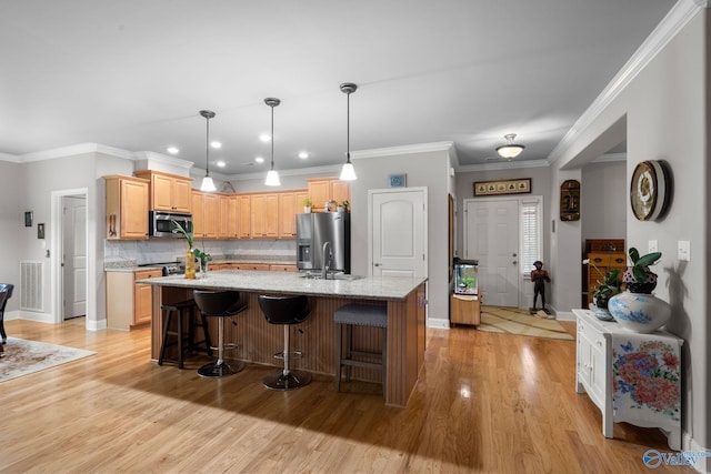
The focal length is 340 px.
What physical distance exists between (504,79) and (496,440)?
287 centimetres

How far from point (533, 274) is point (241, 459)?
543 cm

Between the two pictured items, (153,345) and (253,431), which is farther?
(153,345)

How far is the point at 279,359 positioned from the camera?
3.55 meters

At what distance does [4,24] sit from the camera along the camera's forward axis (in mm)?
2227

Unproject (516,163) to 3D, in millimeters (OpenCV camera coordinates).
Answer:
(2915, -1331, 6254)

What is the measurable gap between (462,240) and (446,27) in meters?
4.87

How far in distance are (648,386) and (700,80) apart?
1.86 meters

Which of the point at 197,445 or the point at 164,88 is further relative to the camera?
the point at 164,88

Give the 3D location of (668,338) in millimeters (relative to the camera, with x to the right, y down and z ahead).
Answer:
(1937, 626, 2133)

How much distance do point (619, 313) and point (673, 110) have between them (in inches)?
53.9

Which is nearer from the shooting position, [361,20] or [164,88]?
[361,20]

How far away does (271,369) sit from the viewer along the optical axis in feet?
11.4

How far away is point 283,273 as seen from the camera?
414 centimetres

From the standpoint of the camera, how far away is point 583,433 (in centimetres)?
234

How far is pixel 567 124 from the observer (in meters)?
4.25

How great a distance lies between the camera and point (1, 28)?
2.27m

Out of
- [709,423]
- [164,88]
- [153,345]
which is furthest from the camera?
[153,345]

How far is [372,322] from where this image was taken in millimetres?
2754

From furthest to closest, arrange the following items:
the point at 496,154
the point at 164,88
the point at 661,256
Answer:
the point at 496,154 > the point at 164,88 > the point at 661,256

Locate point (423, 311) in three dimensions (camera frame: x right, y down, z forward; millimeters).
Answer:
(710, 773, 3578)

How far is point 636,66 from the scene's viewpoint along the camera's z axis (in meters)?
2.71

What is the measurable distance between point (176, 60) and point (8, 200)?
5.19 metres
